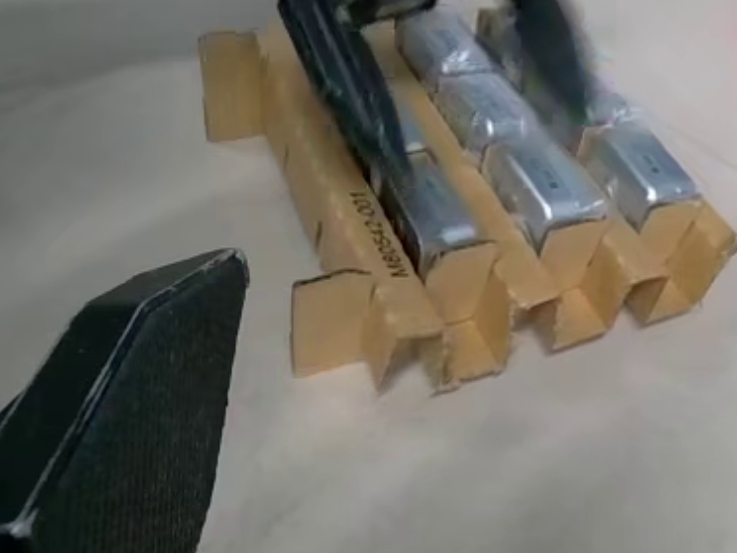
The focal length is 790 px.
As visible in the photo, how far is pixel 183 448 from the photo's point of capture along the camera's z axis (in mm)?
82

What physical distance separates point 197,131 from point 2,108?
0.08 m

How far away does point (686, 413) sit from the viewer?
27.9 cm

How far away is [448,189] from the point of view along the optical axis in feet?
0.91

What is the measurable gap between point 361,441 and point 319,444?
0.01 metres

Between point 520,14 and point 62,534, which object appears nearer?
point 62,534

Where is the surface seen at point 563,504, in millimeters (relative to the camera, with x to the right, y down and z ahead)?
(62, 72, 250)

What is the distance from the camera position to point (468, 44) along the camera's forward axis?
1.115 feet

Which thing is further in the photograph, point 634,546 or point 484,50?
point 484,50

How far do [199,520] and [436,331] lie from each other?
16.5 centimetres

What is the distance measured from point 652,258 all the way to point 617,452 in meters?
0.07

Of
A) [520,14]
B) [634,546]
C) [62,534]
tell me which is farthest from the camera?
[520,14]

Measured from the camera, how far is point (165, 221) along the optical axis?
32.2 centimetres

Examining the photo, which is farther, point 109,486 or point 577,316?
point 577,316

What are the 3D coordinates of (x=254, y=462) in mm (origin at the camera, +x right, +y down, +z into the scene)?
(-35, 58, 254)

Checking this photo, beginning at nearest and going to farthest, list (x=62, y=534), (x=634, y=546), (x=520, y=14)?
(x=62, y=534) < (x=634, y=546) < (x=520, y=14)

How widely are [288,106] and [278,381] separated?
111 millimetres

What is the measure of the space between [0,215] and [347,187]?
13.6 centimetres

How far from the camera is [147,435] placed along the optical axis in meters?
0.07

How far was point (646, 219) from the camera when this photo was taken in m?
0.28

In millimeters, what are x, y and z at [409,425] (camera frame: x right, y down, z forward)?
(14, 49, 267)

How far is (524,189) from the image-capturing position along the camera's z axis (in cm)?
28.3

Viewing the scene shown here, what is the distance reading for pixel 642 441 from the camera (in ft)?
0.88
